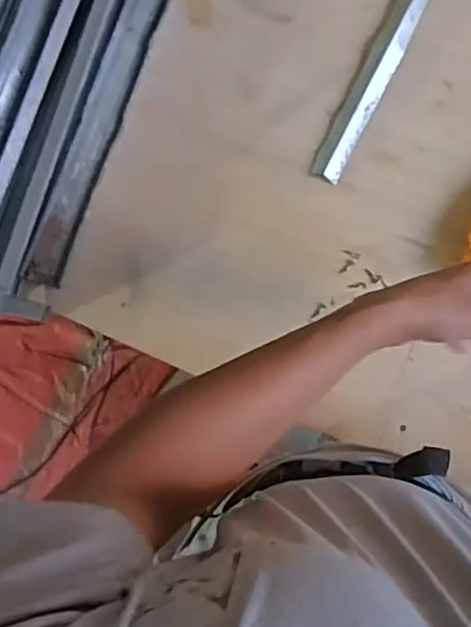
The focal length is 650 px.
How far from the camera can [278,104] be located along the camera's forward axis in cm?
86.9

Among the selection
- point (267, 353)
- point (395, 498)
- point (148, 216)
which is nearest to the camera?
point (395, 498)

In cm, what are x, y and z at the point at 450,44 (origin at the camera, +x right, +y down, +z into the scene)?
(28.2, -35.1, 82.8)

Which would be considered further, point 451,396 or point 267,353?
point 451,396

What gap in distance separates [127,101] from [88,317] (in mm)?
295

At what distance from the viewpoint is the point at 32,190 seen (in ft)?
2.781

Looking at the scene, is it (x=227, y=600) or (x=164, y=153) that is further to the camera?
(x=164, y=153)

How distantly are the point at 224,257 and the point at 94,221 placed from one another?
0.170 meters

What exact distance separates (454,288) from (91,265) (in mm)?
503

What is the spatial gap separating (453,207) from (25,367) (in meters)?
1.212

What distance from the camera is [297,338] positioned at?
50.7 cm

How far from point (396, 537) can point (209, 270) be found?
524 millimetres

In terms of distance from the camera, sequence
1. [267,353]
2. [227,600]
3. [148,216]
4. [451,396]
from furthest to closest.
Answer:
1. [148,216]
2. [451,396]
3. [267,353]
4. [227,600]

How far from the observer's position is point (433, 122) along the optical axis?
82.0 cm

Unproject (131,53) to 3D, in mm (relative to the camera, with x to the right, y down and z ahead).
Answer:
(-134, -345, 898)

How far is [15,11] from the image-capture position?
875 mm

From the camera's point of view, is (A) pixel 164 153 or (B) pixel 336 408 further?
(A) pixel 164 153

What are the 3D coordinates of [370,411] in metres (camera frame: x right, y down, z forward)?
(0.168, 0.121, 0.784)

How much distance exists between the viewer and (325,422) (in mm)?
776

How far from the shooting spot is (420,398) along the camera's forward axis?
0.787 meters

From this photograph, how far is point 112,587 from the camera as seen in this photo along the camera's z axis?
11.26 inches

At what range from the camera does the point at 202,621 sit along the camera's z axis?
255 millimetres

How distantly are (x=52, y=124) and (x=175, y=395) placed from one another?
20.04 inches
